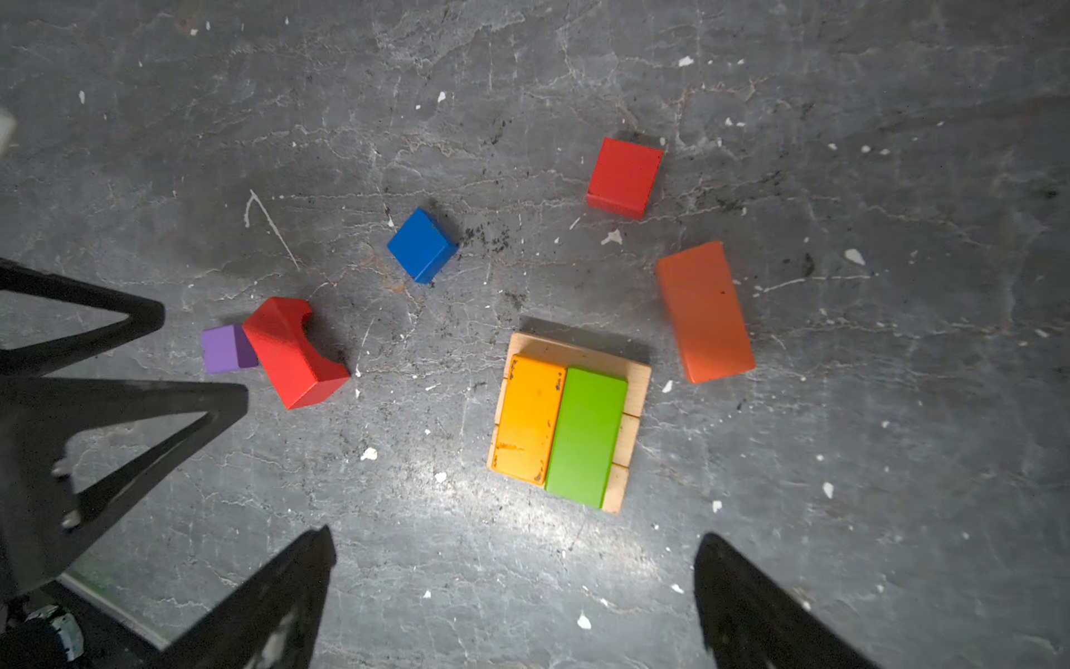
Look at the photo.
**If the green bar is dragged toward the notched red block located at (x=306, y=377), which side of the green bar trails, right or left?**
Right

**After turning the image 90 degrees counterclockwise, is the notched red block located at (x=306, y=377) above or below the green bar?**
Below

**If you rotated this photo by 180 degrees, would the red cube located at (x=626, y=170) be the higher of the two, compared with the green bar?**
No

